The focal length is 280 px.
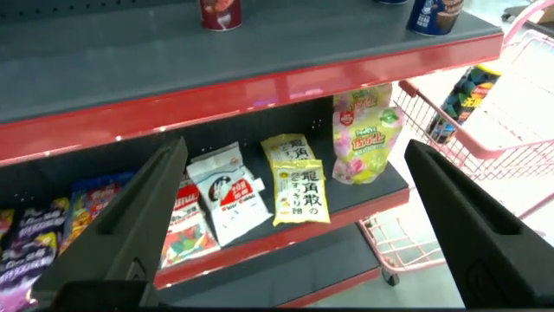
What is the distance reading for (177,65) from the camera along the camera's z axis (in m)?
0.36

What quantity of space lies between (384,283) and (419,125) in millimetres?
651

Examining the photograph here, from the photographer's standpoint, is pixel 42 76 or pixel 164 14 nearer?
pixel 42 76

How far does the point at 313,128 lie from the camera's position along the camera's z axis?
87.3 cm

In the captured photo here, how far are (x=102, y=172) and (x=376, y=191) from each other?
70.1 cm

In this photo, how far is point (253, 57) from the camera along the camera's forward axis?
1.227 feet

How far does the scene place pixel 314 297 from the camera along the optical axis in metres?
0.95

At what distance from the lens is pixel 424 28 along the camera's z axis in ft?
1.40

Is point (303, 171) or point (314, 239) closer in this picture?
point (303, 171)

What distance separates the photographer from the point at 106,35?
0.43m

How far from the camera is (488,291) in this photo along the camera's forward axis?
0.08 meters

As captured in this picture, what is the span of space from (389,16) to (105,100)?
45.8 cm

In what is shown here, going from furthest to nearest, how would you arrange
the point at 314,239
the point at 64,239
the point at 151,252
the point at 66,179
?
the point at 314,239 > the point at 66,179 > the point at 64,239 > the point at 151,252

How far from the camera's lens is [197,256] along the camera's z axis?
1.984ft

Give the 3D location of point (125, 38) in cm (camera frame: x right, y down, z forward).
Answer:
(-22.4, -18.4, 41.9)

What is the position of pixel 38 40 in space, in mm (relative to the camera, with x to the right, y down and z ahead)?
(-354, -181, 419)

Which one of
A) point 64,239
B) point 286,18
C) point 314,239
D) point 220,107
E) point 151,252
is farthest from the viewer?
point 314,239

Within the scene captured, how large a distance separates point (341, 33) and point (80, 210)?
66.5cm

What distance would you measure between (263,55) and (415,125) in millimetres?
576

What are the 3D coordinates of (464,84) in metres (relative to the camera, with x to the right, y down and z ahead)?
(0.417, -0.172, 0.625)

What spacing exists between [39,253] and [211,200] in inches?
14.54

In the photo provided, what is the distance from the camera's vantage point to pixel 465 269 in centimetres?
8.8

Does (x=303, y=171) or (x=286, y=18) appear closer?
(x=286, y=18)
